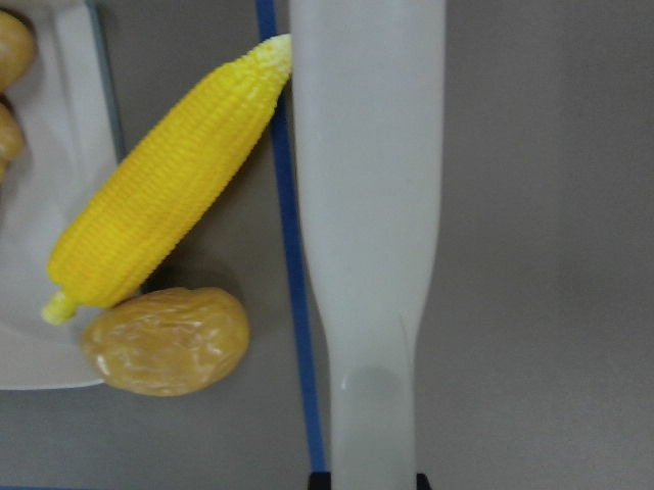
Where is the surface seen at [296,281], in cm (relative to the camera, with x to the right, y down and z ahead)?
(-1.9, 2.3, 28.6)

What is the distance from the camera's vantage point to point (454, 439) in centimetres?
29.5

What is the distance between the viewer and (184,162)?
23.9cm

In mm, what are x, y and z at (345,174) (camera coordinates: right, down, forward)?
(4, -17, 112)

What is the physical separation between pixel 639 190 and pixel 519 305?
84 millimetres

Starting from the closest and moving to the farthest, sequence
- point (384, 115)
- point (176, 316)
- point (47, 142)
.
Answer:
point (384, 115)
point (176, 316)
point (47, 142)

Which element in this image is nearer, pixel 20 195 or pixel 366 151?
pixel 366 151

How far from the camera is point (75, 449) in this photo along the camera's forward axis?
1.146 ft

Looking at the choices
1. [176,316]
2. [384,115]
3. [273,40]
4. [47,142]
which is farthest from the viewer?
[47,142]

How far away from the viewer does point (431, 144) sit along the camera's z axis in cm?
11.6

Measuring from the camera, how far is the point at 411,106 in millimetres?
111

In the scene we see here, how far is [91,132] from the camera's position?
28.2 centimetres

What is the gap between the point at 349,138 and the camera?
111mm

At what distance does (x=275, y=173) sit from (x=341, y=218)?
0.535ft

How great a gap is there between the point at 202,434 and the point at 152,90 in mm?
227

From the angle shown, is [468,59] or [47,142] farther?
[47,142]

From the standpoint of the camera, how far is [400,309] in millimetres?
117

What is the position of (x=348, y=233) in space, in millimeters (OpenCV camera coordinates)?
(5, -2, 114)

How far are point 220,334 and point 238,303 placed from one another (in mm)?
24

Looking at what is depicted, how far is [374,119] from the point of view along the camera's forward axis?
0.109 m

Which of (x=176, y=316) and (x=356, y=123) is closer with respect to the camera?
(x=356, y=123)

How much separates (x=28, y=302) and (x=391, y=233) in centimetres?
30.6

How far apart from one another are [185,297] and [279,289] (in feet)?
0.181
